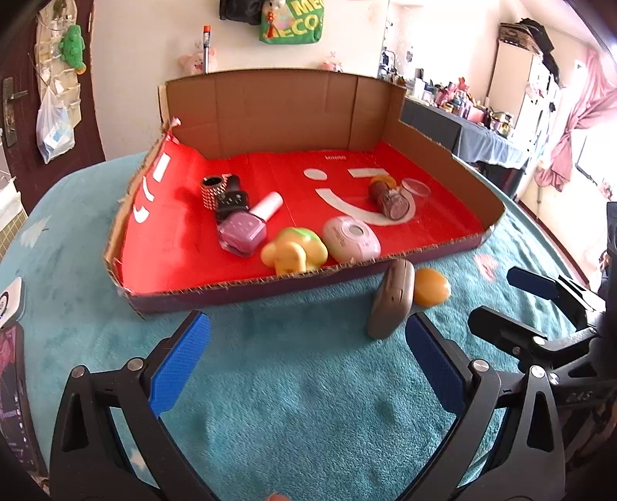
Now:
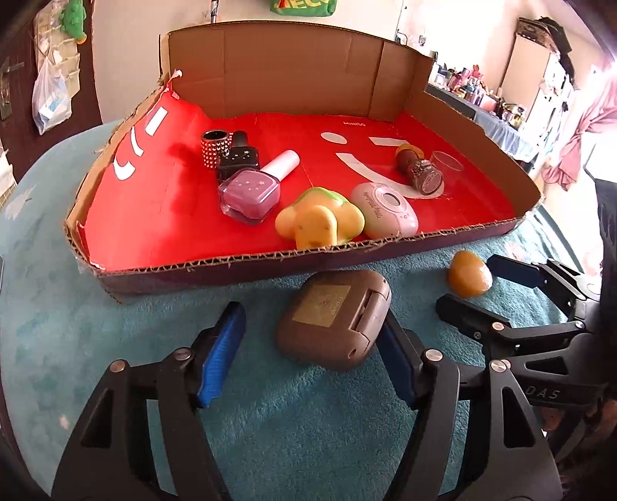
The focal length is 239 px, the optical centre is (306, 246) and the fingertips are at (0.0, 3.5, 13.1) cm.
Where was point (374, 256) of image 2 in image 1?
[341, 278]
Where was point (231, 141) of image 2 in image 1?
[226, 186]
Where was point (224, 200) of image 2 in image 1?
[222, 238]
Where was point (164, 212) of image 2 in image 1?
[176, 248]
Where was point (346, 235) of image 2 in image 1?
[314, 263]
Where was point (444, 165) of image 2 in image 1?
[411, 192]
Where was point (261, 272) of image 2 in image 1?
[251, 293]
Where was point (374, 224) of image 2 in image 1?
[339, 253]
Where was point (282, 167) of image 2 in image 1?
[268, 208]
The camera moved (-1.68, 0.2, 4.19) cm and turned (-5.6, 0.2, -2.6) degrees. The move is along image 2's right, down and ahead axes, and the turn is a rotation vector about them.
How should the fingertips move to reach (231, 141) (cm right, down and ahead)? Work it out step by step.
In image 1: (226, 186)
Lens distortion: too large to triangulate
Estimated depth ≈ 20.0 cm
Right of the camera ≈ -7.0 cm
Down from the camera ≈ -9.8 cm
Offset = (right, down, depth) - fingertips = (-7.0, -9.8, 20.0) - (0.0, 3.5, 13.1) = (-7.0, -13.3, 6.9) cm
Between the fingers? no
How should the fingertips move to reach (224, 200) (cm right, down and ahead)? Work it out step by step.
In image 1: (222, 238)
Lens distortion: too large to triangulate
Estimated depth ≈ 15.1 cm
Right of the camera ≈ -5.5 cm
Down from the camera ≈ -3.1 cm
Offset = (right, down, depth) - fingertips = (-5.5, -3.1, 15.1) - (0.0, 3.5, 13.1) = (-5.5, -6.6, 2.0) cm
Between the fingers? no
